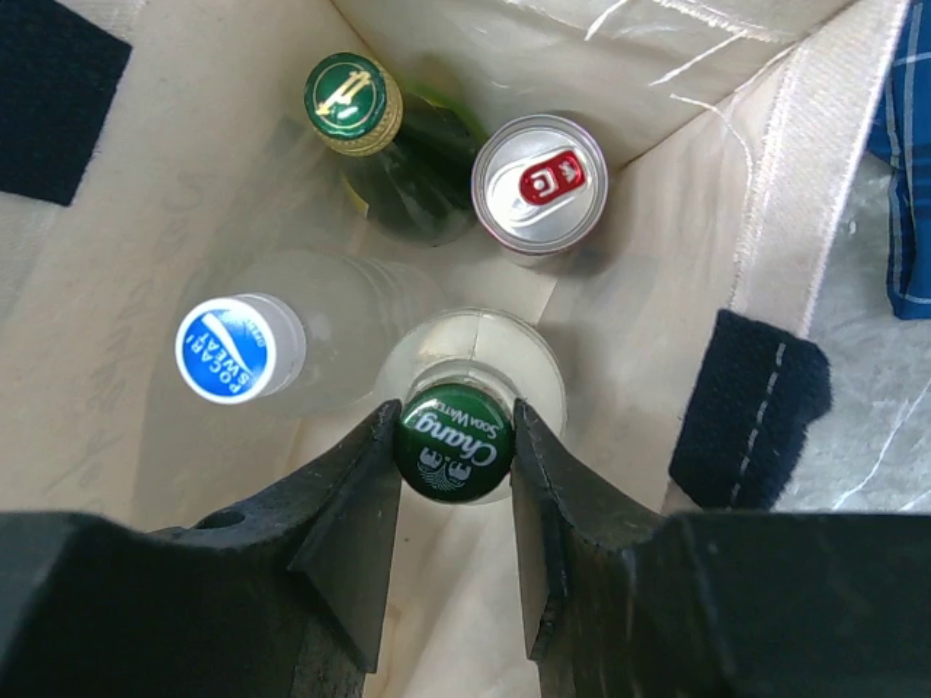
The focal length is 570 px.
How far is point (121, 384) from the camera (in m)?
0.185
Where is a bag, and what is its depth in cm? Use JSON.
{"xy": [729, 108], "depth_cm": 13.1}
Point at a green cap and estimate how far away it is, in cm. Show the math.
Location: (346, 87)
Edge pixels: (346, 53), (346, 140)
Apparent size = 140 − 53 = 87 px
Real size ≈ 2.5 cm
Depth = focal length × real size / apparent size = 570 × 2.5 / 87 = 16.4 cm
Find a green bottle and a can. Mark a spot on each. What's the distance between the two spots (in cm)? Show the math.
Green bottle: at (405, 149), depth ≈ 20.9 cm
Can: at (541, 167), depth ≈ 21.7 cm
Difference in the image plane ≈ 5.1 cm
Depth difference = 21.7 − 20.9 = 0.8 cm
Distance = √(difference in the image plane² + depth difference²) = √(5.1² + 0.8²) = 5.2 cm
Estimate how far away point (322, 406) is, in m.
0.213
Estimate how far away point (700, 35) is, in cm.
11.9
